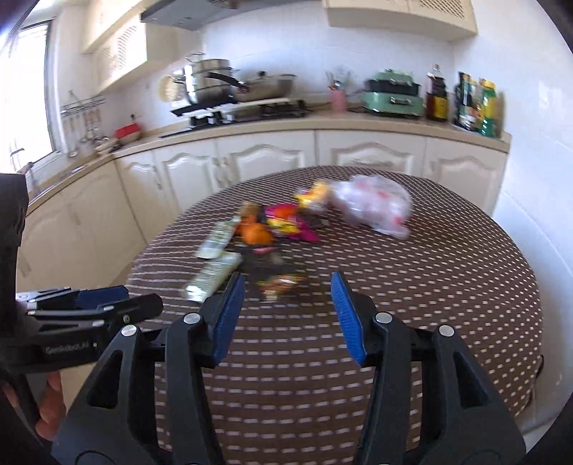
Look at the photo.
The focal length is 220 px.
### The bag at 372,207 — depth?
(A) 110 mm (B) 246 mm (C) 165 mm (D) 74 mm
B

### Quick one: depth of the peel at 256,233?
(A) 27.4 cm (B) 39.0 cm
A

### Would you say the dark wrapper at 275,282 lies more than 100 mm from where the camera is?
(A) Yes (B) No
A

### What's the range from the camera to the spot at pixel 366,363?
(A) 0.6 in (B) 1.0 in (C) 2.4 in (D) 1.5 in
C

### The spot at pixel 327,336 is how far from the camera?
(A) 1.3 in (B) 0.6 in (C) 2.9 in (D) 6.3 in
D

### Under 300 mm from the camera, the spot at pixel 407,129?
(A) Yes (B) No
B

